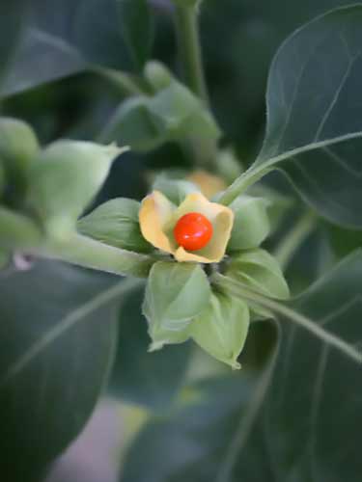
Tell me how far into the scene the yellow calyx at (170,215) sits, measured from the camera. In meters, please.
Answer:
It's about 0.194 meters away.
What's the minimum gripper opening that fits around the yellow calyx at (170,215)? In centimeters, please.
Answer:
Close to 1.5 centimeters.
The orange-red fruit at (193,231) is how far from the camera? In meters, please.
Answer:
0.188 meters, roughly.
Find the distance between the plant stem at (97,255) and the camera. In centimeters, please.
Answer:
I'd say 17.8 centimeters.
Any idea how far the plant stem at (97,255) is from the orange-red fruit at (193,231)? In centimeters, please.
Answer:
Somewhere around 1.8 centimeters.
